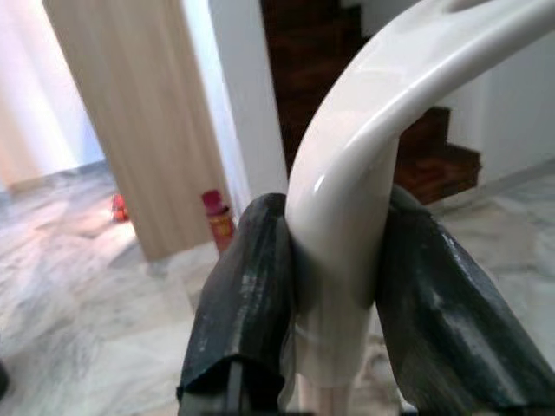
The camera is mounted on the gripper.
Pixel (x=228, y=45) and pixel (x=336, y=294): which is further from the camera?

pixel (x=228, y=45)

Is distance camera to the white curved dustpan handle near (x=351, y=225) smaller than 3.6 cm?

no

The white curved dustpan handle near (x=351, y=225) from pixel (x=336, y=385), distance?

6.3 cm

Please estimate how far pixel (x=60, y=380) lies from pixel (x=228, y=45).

110.5 cm

